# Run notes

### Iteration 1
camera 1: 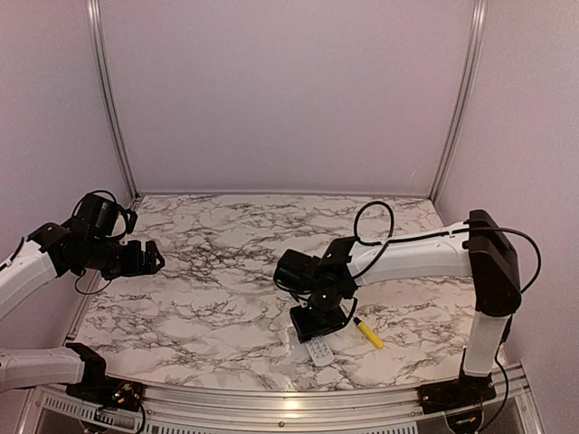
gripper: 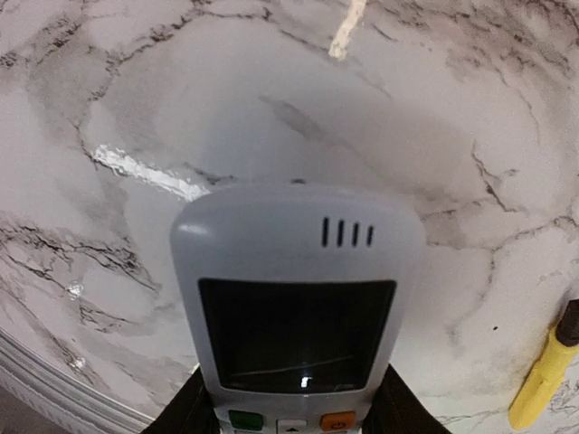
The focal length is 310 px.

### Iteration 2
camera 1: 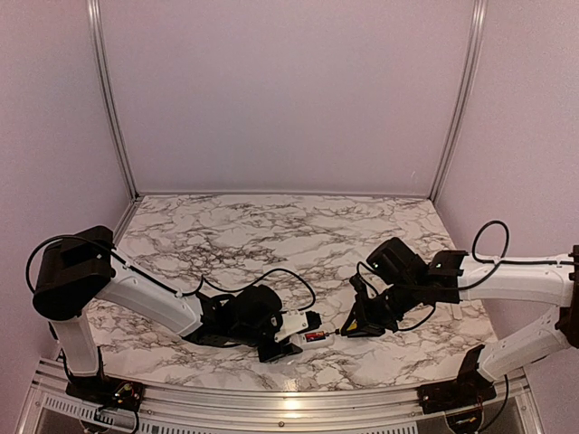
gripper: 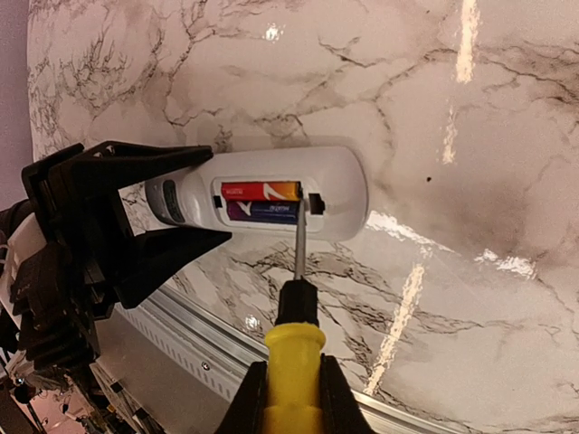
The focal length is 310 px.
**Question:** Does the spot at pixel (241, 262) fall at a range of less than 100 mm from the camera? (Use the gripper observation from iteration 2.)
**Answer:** no


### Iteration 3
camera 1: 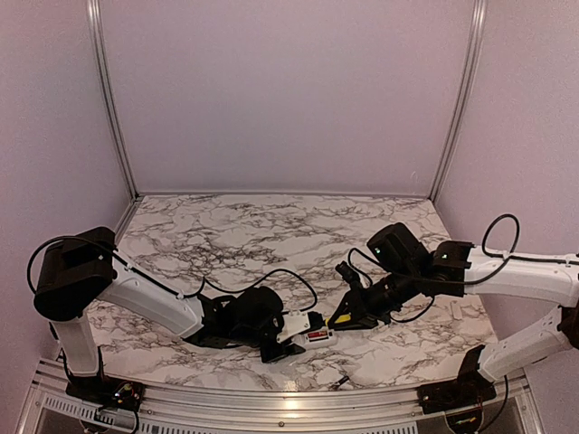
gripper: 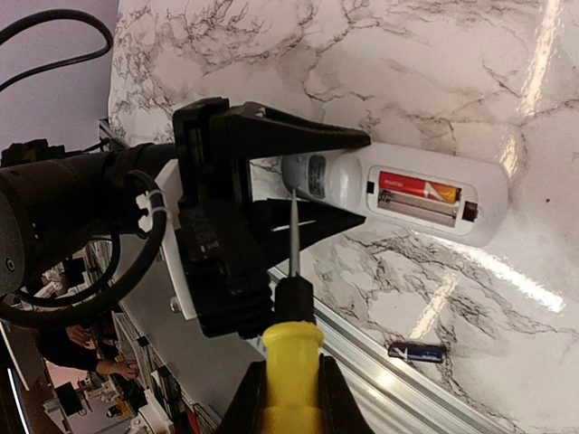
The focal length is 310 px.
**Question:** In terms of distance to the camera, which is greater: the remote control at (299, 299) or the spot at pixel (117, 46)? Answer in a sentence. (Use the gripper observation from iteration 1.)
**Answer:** I'd go with the spot at pixel (117, 46).

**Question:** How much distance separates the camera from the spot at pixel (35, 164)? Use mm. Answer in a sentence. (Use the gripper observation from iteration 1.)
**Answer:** It's roughly 94 mm from the lens.

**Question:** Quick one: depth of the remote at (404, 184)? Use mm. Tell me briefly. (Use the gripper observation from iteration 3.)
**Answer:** About 154 mm from the camera.

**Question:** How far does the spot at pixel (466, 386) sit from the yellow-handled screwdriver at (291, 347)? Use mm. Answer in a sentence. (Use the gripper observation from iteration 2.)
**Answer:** The distance is about 131 mm.

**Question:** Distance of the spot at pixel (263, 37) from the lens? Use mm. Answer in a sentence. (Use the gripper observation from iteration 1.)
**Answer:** That's 74 mm.

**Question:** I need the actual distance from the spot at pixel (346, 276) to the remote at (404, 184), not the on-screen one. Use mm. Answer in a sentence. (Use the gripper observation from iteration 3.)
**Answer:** That's roughly 98 mm.

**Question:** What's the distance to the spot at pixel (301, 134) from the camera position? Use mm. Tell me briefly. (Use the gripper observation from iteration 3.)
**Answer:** 153 mm or so.

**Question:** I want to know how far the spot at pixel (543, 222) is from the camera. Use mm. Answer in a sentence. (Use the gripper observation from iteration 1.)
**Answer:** It's roughly 86 mm from the lens.

